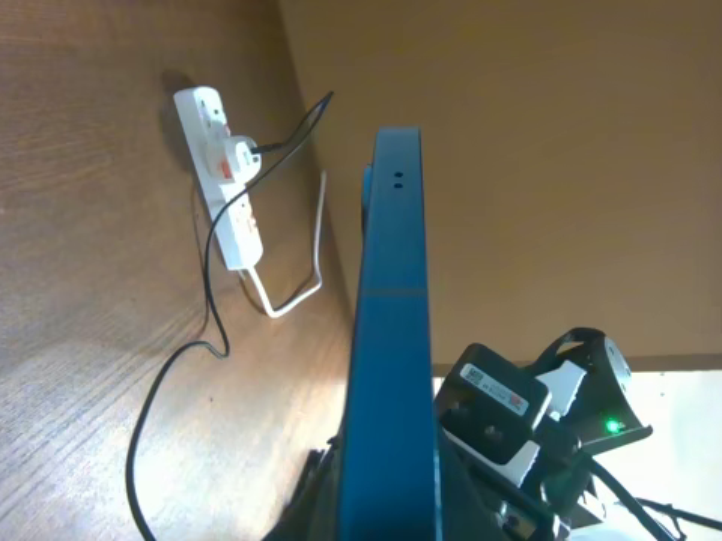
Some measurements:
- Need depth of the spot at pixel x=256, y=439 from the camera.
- Looks like 61.2 centimeters.
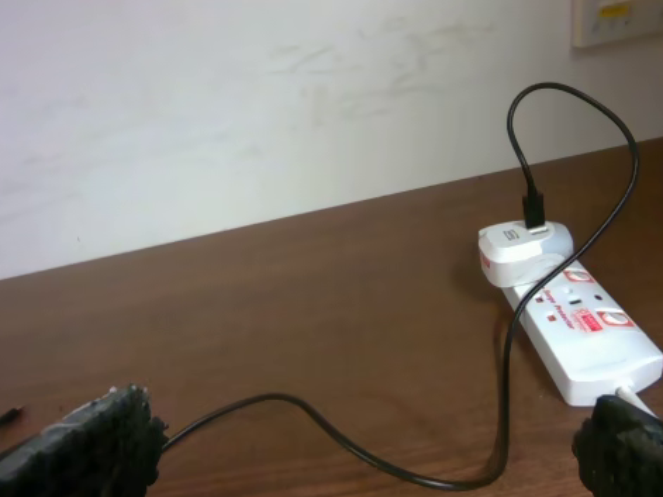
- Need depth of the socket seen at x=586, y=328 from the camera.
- Looks like 29.2 centimeters.
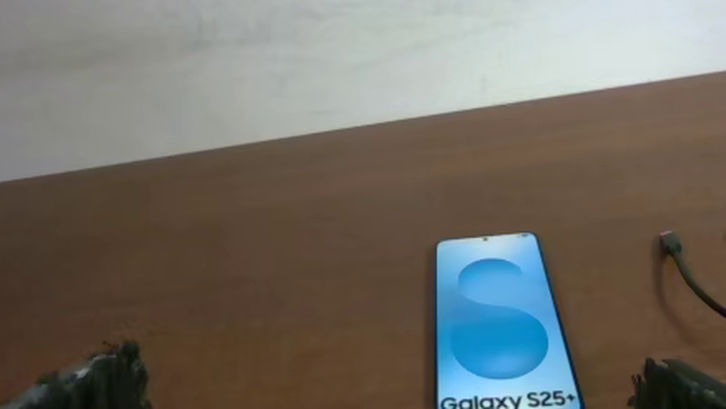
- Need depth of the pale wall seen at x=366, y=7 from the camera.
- Looks like 55.3 centimeters.
